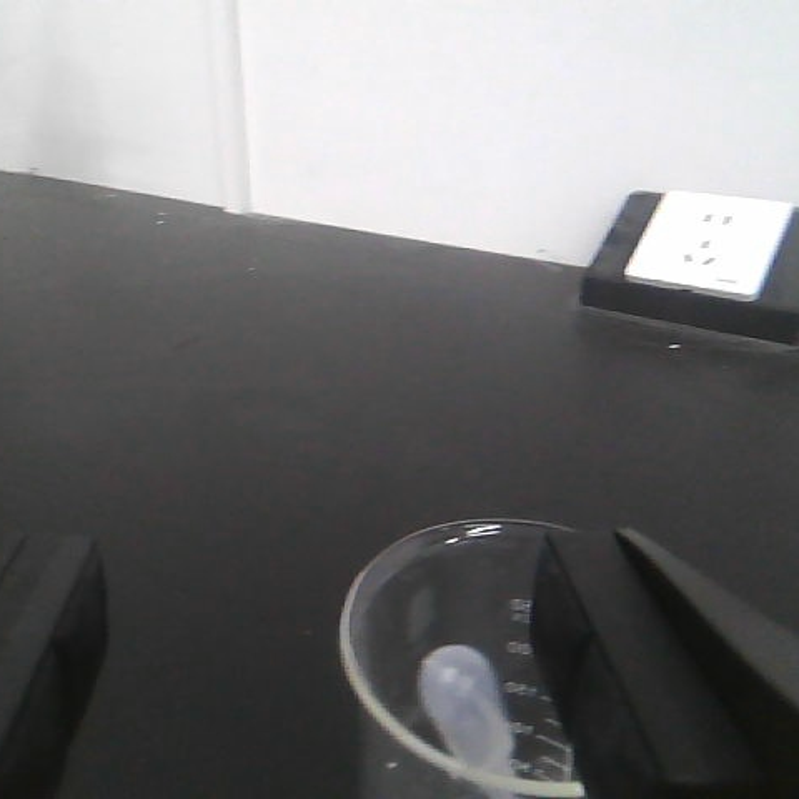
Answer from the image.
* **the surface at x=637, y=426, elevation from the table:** 0.000 meters
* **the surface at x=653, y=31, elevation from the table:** 0.182 meters
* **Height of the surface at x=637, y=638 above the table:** 0.151 meters
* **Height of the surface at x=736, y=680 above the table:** 0.155 meters
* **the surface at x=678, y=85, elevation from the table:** 0.146 meters
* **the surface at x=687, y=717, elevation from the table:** 0.152 meters
